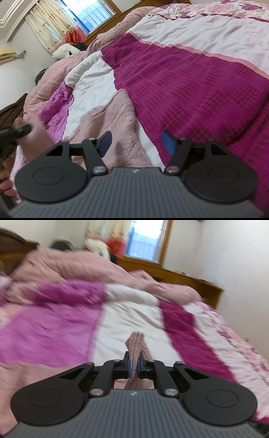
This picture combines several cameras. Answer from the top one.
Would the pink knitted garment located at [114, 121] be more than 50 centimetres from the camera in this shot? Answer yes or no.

No

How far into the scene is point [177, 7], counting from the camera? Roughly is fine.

55 centimetres

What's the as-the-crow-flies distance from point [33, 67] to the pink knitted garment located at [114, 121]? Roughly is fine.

302 centimetres

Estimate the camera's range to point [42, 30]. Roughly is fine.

172 centimetres

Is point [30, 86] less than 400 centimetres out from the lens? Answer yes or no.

Yes

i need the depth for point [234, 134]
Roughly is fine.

10 centimetres

